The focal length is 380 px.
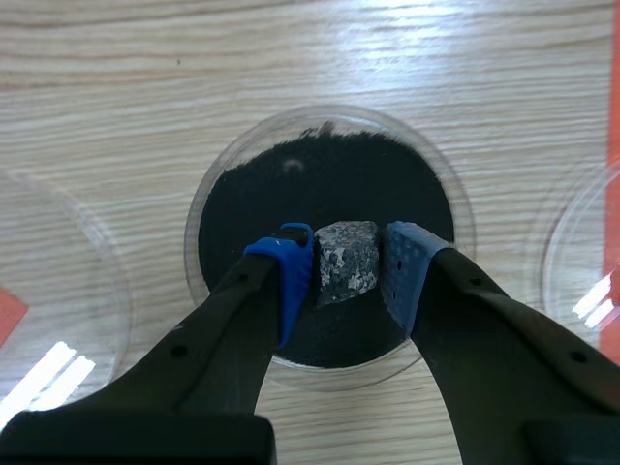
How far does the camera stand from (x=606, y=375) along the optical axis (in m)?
0.068

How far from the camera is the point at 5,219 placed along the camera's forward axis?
0.407ft

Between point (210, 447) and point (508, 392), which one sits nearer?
point (210, 447)

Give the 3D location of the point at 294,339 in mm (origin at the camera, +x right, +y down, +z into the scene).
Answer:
(-6, 35, 132)

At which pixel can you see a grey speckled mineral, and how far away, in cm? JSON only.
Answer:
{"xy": [346, 259], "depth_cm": 13.6}

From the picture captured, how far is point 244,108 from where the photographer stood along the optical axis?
0.400 ft

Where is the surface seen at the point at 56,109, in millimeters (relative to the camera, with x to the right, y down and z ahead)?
(-81, -41, 119)

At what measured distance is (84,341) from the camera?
0.433 ft

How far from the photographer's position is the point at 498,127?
5.01 inches

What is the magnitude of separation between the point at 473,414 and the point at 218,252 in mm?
88

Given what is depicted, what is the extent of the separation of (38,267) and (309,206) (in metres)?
0.094

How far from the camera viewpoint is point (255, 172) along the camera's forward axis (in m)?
0.124

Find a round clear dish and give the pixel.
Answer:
(202, 198)

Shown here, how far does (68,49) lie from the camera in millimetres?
117

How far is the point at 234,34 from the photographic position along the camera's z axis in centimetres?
11.8

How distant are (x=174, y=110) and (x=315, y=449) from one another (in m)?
0.131

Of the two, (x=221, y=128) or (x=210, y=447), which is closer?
(x=210, y=447)

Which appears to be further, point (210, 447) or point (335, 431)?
point (335, 431)

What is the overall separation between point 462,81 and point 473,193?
0.037 metres
